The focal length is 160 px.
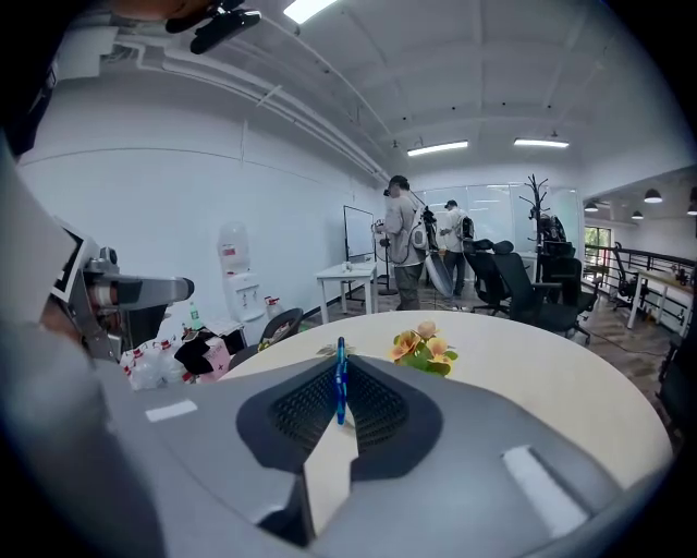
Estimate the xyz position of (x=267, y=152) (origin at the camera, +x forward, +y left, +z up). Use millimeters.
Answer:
(1678, 1035, 1587)

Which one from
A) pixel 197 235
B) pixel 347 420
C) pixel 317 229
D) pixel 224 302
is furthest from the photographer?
pixel 317 229

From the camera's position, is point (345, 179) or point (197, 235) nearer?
point (197, 235)

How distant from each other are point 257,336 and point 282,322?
0.651 m

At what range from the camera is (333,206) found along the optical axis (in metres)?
2.848

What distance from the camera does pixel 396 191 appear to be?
1495 mm

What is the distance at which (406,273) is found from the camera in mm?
1509

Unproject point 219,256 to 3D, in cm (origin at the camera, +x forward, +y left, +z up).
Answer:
(137.7, 127.5, 19.5)

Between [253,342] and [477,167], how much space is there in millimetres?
5460

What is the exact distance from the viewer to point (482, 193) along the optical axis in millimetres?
3062

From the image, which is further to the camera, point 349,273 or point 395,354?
point 349,273

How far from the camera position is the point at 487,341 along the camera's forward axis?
1.259 ft

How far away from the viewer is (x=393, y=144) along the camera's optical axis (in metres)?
2.465

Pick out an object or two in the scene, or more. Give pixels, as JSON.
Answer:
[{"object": "blue stick", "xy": [340, 381]}]

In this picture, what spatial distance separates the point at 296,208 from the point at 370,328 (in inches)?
84.27

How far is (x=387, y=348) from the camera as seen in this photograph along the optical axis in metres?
0.430

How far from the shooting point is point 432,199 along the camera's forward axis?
3.717m

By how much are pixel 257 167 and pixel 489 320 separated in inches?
96.55
